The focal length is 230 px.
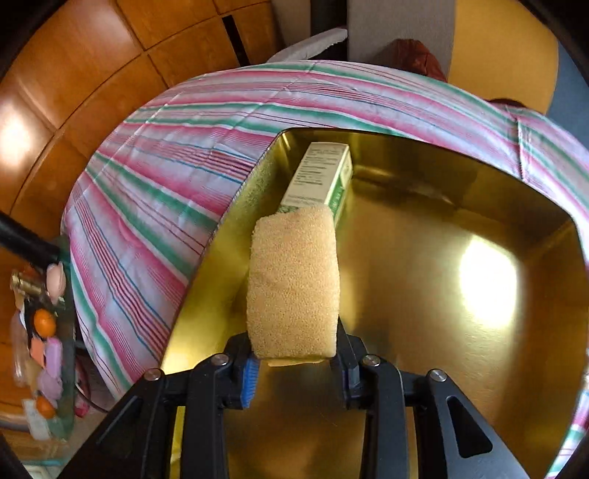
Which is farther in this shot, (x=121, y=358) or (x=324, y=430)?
(x=121, y=358)

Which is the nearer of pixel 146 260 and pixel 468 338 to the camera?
pixel 468 338

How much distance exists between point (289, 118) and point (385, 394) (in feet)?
0.921

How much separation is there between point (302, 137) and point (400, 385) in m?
0.168

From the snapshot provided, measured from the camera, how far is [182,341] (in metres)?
0.113

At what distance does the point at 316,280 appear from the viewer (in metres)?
0.092

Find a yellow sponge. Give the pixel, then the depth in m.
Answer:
(292,283), 0.091 m

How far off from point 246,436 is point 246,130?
0.313 metres

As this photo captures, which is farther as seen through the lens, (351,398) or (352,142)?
(352,142)

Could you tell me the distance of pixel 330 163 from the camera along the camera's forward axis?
0.143 metres

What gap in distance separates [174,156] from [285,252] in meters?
0.279

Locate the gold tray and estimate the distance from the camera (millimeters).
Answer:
[459, 368], 109 millimeters

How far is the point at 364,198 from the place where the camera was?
0.173m

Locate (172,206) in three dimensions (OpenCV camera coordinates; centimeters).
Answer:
(-13.5, -5.6, 22.4)

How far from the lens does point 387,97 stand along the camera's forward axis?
22.5 centimetres

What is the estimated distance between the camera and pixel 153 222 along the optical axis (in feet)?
0.728

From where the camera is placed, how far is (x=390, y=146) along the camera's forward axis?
14.0 cm

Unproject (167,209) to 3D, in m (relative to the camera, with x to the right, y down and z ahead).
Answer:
(-0.142, -0.053, 0.224)

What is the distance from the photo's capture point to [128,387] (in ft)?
0.482
